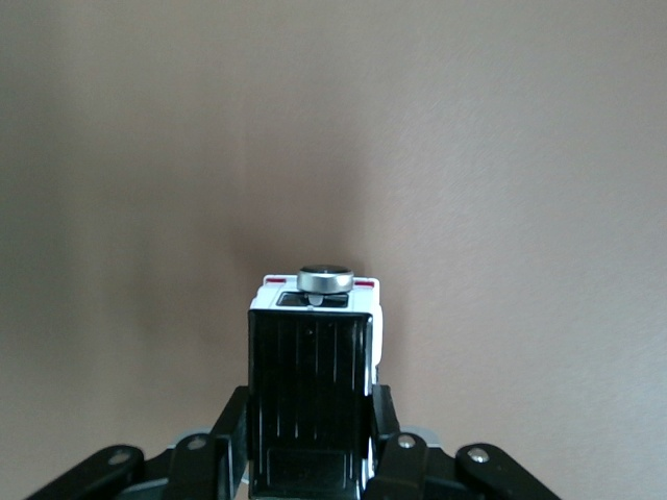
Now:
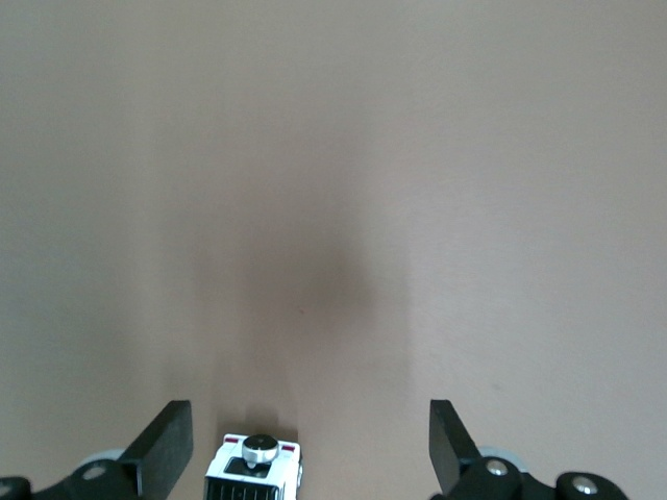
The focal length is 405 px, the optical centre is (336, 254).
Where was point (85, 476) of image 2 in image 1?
on the gripper
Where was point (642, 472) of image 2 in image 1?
out of view
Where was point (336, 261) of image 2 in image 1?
out of view
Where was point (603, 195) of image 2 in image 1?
out of view
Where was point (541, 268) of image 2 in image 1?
out of view
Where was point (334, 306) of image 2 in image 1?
out of view
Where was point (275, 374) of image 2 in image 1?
out of view
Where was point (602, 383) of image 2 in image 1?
out of view
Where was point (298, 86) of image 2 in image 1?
out of view
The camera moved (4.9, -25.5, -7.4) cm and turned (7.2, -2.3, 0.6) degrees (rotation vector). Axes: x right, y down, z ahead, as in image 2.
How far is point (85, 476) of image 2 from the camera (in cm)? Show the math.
Same point in image 1: it moves with the camera, so can't triangulate
Depth by eye ~ 10.1 cm
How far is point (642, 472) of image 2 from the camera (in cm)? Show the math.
Same point in image 1: out of view, so can't triangulate
Depth by eye ~ 24.2 cm
